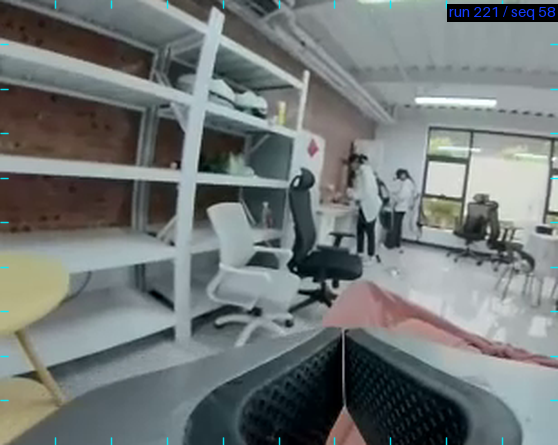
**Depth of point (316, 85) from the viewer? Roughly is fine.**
The camera is 3.4 m from point (316, 85).

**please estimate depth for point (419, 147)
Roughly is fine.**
That's 4.9 m.

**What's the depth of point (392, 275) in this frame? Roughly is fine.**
About 3.2 m.

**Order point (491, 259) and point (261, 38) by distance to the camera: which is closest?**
Point (261, 38) is closest.

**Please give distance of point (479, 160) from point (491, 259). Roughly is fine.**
They're about 2.0 m apart.

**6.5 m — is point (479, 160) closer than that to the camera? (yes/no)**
Yes

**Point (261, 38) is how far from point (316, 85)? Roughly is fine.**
1.2 m

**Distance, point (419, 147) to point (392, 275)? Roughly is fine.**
The distance is about 3.1 m.

